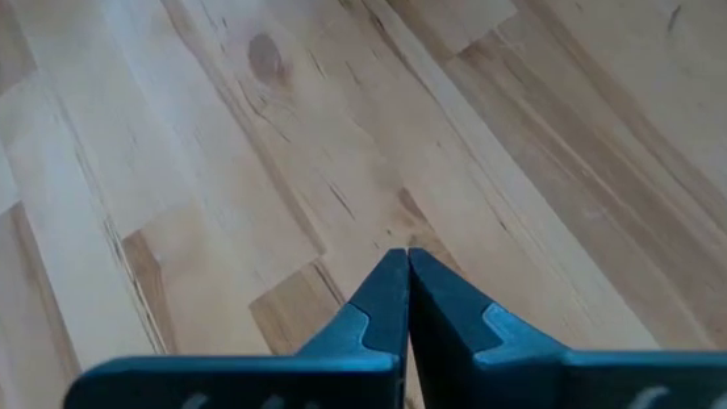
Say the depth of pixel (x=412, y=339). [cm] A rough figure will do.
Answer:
9
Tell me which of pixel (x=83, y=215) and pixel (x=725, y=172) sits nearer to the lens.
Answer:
pixel (x=725, y=172)
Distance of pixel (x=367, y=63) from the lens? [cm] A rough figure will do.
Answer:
20
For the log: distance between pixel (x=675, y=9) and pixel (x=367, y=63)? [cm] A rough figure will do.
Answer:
13
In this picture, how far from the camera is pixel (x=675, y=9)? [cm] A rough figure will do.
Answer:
17
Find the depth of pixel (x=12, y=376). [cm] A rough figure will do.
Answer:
21
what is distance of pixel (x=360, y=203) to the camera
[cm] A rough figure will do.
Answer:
19
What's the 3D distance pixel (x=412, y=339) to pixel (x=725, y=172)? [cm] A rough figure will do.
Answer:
15
